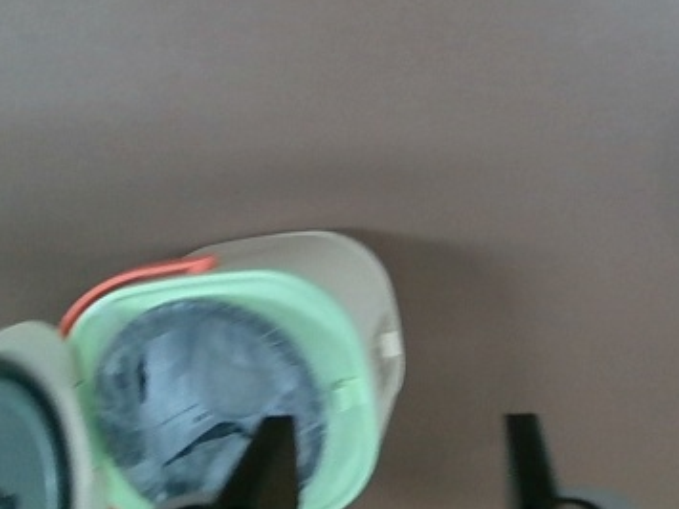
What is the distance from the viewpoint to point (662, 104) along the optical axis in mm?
502

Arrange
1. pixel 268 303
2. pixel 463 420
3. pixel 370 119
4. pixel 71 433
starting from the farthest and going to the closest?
pixel 463 420 → pixel 370 119 → pixel 71 433 → pixel 268 303

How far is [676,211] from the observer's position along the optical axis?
518mm

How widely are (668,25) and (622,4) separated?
3.6cm

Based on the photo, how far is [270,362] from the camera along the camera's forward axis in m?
0.432

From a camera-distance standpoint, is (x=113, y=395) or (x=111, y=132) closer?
(x=113, y=395)

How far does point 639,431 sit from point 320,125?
0.346 metres

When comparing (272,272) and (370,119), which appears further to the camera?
(370,119)

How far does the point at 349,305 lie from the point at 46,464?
183 mm

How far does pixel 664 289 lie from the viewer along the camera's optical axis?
21.02 inches

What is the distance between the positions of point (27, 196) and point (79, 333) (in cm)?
23.6

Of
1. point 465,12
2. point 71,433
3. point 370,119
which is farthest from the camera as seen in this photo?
point 370,119

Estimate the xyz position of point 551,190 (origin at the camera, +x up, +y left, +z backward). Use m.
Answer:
(0.048, -0.160, -0.538)

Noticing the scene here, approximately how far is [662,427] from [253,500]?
20.50 inches

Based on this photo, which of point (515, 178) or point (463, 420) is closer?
point (515, 178)

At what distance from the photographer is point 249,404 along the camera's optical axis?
442 millimetres

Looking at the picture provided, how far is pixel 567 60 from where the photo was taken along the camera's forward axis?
0.512 m

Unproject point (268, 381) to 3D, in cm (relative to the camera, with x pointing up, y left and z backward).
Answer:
(-7.1, 3.8, -43.5)

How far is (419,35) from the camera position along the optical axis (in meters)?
0.536

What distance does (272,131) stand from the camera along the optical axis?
58.2cm

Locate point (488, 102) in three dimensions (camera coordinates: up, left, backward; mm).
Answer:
(113, -111, -534)

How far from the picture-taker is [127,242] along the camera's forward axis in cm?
63.5

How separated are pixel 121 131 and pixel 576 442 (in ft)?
1.443
